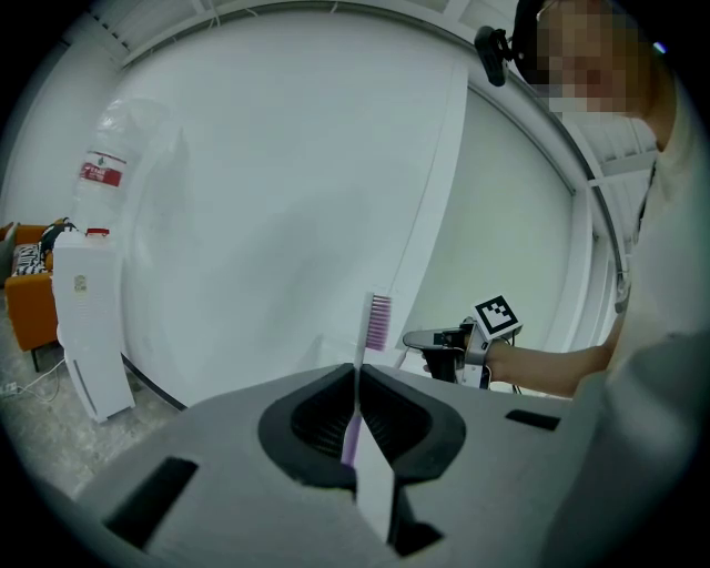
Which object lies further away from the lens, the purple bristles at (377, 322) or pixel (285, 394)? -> purple bristles at (377, 322)
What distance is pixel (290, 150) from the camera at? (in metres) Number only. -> 0.449
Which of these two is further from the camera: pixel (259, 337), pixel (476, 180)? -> pixel (476, 180)
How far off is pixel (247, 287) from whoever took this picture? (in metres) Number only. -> 0.488
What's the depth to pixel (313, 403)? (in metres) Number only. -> 0.067
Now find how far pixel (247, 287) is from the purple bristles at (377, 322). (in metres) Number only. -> 0.535
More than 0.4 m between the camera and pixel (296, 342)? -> Yes
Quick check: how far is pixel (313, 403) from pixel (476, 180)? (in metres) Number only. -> 1.077
